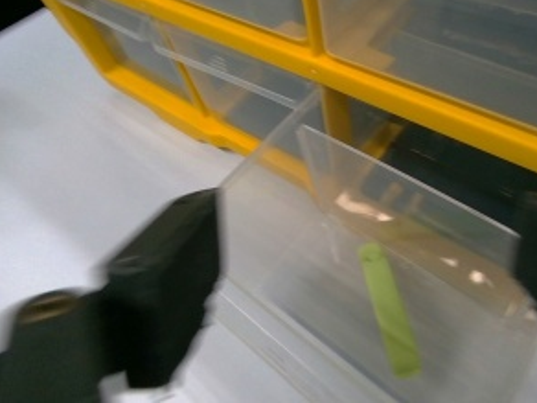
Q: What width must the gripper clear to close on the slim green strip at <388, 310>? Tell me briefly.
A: Probably around 0.6 inches.
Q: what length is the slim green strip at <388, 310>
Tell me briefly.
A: Around 2.6 inches long.
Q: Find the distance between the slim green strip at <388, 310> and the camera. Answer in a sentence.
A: It's 7.5 inches away.
